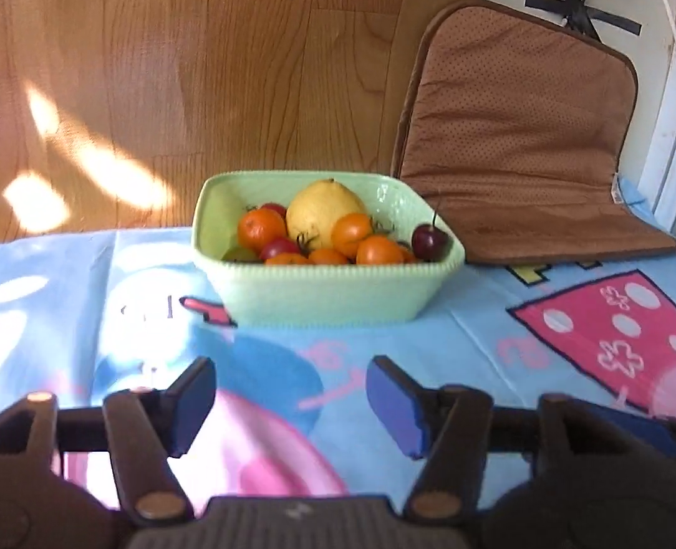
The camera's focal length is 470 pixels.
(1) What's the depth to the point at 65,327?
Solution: About 10 inches.
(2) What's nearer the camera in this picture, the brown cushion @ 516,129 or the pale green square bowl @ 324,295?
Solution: That would be the pale green square bowl.
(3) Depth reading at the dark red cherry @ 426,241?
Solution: 12 inches or so.
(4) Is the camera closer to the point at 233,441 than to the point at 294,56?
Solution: Yes
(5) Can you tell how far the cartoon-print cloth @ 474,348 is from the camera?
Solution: Looks like 11 inches.
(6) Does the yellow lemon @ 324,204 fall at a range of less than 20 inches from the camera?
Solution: Yes
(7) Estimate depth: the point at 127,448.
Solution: Its depth is about 3 inches.
